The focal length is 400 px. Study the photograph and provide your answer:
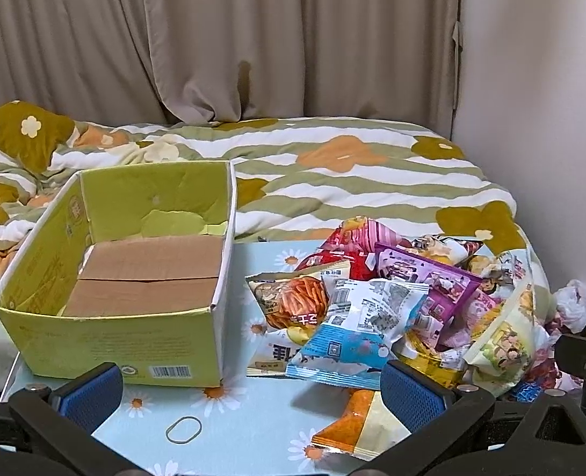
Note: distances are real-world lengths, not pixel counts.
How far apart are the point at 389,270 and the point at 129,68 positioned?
4.616 feet

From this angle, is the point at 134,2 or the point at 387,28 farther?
the point at 387,28

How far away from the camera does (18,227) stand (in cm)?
85.6

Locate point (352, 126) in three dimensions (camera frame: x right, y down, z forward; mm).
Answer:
(226, -415, 1443)

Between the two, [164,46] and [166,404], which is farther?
[164,46]

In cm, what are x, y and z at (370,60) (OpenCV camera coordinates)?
(32.4, -72.0, 148.9)

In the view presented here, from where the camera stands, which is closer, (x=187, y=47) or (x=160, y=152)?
(x=160, y=152)

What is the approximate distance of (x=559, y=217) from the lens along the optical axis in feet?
3.266

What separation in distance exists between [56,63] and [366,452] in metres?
1.715

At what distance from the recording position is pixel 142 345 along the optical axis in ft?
1.134

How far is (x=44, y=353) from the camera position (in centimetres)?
34.9

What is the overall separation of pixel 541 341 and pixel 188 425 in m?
0.418

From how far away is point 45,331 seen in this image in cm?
32.6

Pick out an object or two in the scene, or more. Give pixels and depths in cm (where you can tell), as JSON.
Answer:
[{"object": "rubber band", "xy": [183, 430]}, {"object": "table", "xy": [237, 417], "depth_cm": 37.8}]

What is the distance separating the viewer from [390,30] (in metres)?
1.419

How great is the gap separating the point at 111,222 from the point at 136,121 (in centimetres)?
115.2

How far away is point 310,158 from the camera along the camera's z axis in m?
1.241

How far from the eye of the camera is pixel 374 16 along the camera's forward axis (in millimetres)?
1376
